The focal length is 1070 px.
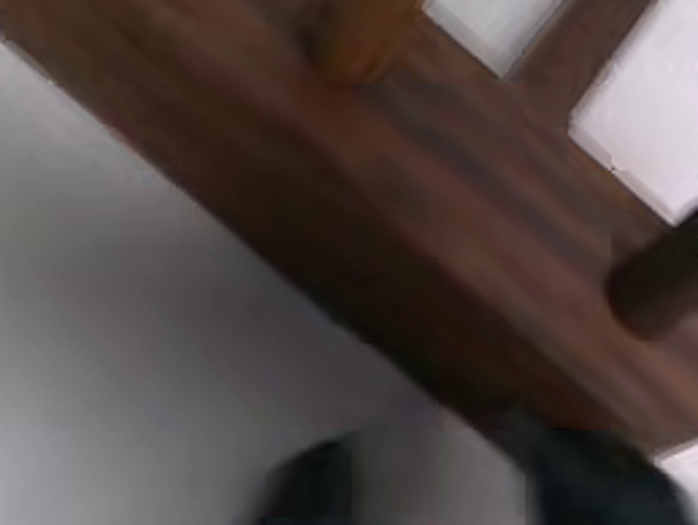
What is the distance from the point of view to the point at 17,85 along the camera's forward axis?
118 millimetres

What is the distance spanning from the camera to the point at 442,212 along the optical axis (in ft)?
0.336

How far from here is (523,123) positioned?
0.109m

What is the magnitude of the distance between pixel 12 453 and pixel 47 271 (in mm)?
19

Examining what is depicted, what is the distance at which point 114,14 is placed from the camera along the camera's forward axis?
0.105 m

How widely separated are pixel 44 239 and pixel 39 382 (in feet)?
0.052

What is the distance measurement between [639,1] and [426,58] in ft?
0.123

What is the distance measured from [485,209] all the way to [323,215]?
0.016m

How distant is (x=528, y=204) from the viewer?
105 millimetres

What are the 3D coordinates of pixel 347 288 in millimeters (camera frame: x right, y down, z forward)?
(0, 3, 112)

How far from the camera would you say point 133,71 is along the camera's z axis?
0.109 meters

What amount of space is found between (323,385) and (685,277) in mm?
40

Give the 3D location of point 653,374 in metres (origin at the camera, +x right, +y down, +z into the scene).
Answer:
(0.028, 0.011, 0.100)

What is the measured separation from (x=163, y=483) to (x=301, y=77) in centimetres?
4.1

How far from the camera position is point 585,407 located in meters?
0.100

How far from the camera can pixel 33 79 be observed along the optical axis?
0.119m

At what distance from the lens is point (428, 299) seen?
0.344 feet

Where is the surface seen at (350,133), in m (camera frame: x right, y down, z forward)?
(0.000, -0.012, 0.103)
